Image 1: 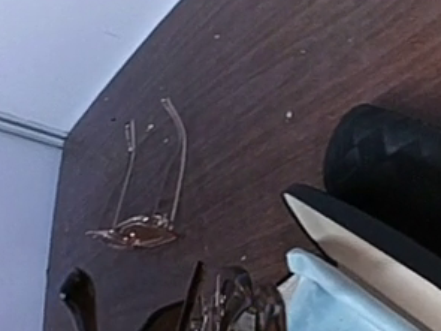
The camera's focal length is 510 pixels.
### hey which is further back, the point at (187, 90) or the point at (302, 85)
The point at (187, 90) is more distant.

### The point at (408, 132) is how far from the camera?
It's roughly 9.2in from the lens.

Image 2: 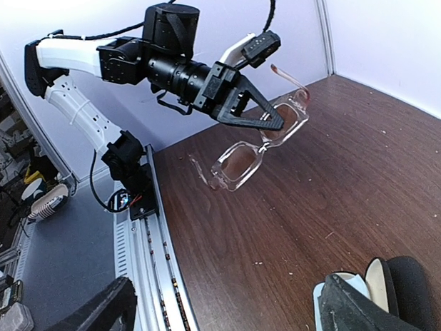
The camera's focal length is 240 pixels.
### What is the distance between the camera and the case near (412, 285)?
The depth is 8.2in.

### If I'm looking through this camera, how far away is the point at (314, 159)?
The depth is 19.2in.

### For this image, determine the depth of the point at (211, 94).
Roughly 10.7in from the viewpoint.

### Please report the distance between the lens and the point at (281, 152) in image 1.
14.8in, roughly.

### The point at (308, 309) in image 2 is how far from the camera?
That's 10.6in.

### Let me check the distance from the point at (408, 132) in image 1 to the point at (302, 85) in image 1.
6.0in

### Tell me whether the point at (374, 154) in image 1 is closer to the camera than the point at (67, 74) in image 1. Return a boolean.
true

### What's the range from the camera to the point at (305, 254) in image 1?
About 11.0in from the camera.

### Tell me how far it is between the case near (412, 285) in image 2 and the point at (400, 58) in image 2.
23.8in

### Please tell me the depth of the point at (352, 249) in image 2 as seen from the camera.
It's about 12.3in away.

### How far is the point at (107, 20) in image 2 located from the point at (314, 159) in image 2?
Roughly 24.7in.

